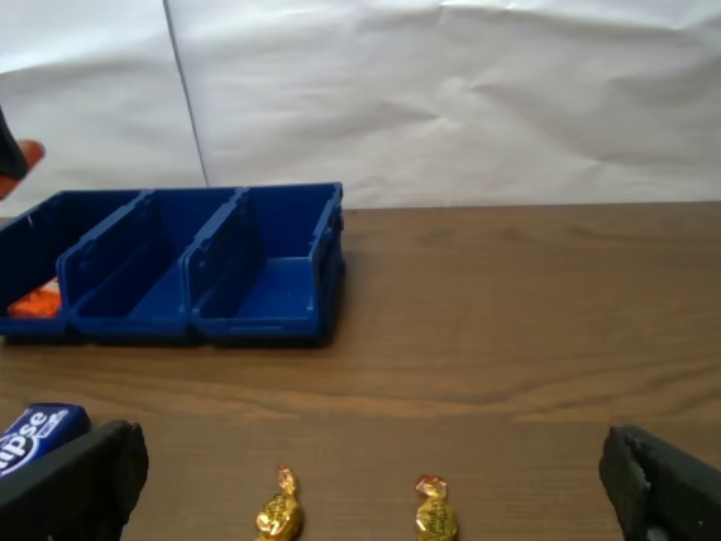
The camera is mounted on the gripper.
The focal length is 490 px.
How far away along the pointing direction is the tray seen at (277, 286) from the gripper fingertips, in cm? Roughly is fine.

33 centimeters

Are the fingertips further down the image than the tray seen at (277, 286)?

Yes

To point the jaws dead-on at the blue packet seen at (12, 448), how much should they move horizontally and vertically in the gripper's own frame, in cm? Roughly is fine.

Left 22 centimeters; down 15 centimeters

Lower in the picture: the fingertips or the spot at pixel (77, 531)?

The spot at pixel (77, 531)

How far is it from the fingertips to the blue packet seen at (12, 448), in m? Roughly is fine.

0.29 meters

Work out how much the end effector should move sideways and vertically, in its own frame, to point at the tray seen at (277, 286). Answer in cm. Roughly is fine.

Left 10 centimeters; down 16 centimeters

